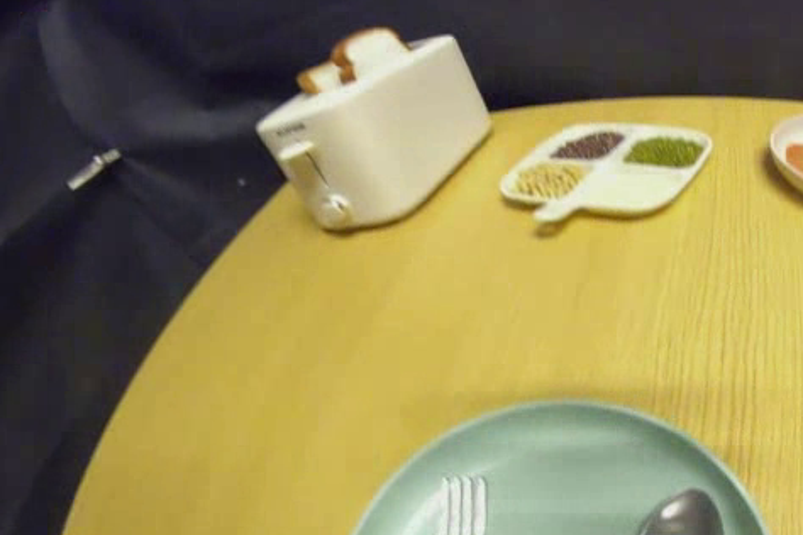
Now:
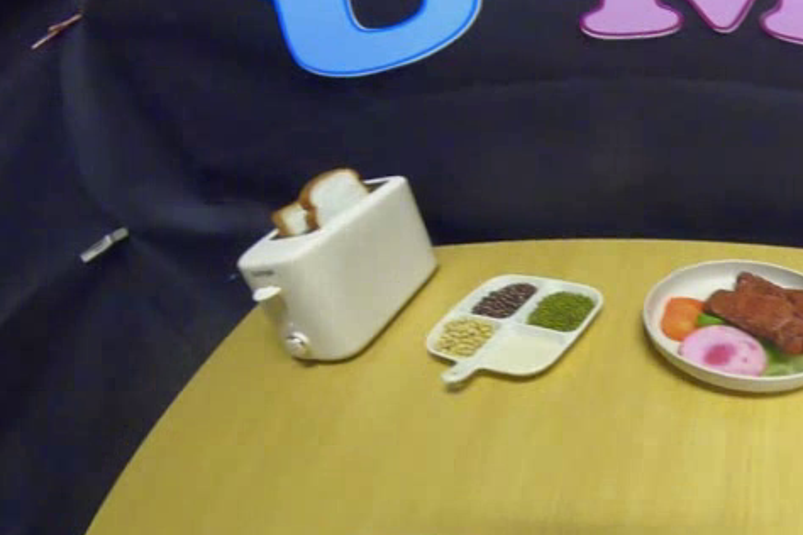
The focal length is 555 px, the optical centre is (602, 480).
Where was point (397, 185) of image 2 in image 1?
[444, 43]
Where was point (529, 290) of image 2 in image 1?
[617, 137]
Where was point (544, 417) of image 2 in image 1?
[673, 255]
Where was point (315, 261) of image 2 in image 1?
[356, 110]
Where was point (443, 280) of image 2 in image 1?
[502, 139]
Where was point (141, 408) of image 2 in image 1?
[150, 335]
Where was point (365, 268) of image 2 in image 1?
[413, 119]
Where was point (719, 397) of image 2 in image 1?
out of view
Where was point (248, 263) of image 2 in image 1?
[272, 123]
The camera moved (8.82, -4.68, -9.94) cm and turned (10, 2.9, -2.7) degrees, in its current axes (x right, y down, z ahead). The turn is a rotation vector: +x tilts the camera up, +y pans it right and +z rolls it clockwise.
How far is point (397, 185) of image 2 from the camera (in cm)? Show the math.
Match in image 1: (444, 43)
Lens distortion: too large to triangulate
Depth by eye ≈ 54.4 cm
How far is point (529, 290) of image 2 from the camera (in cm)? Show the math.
Match in image 1: (617, 137)
Lens distortion: too large to triangulate
Depth by eye ≈ 59.5 cm
